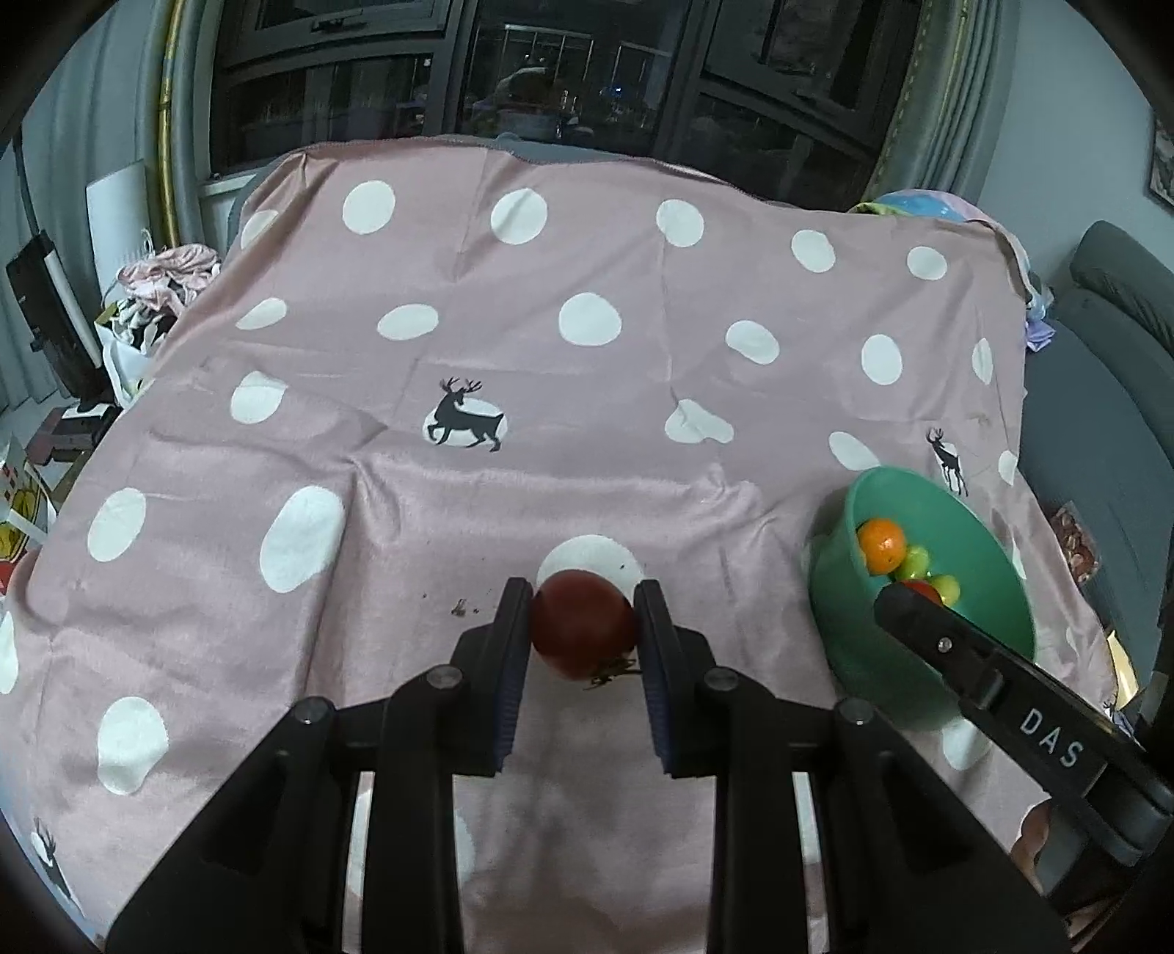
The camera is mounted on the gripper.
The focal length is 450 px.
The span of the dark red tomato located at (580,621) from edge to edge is 3 cm.
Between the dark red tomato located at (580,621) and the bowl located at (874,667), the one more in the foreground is the dark red tomato.
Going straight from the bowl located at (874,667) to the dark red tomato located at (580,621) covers 20 cm.
